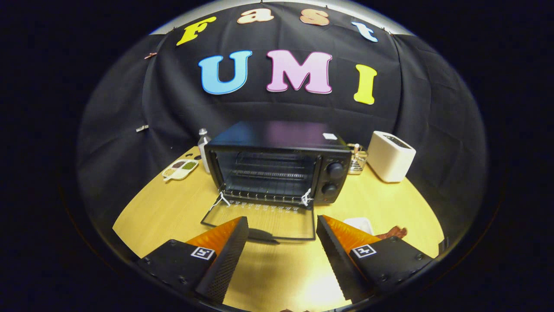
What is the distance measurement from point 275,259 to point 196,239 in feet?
0.738

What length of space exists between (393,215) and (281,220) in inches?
12.97

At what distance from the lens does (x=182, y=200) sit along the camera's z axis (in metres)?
0.373

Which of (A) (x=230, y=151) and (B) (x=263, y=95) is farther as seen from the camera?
(B) (x=263, y=95)

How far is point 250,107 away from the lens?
71.9 centimetres

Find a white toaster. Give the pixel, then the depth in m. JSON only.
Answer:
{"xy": [391, 156], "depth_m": 0.396}

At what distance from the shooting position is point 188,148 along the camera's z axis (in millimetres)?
801

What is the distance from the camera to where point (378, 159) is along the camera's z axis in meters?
0.481

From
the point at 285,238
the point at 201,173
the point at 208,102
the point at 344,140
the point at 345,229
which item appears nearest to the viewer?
the point at 345,229

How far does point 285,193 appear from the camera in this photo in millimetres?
363

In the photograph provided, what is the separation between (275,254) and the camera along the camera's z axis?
0.789 feet

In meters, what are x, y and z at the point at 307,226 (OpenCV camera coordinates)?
(0.062, 0.178, 0.302)

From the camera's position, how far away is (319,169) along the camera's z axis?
1.000ft

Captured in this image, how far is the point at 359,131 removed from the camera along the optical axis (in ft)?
2.537

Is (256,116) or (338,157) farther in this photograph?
(256,116)

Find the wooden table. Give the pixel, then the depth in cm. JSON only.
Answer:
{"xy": [173, 208], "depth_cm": 33.8}

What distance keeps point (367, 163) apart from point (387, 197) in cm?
24.0

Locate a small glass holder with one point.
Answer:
(357,159)

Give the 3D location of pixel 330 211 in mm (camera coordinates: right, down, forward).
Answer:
(132, 153, 342)

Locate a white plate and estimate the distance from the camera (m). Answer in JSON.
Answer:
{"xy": [360, 224], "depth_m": 0.255}

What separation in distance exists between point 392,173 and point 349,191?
20.2 cm

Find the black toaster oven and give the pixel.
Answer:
(277, 167)

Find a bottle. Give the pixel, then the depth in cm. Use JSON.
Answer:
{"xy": [201, 144], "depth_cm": 44.7}
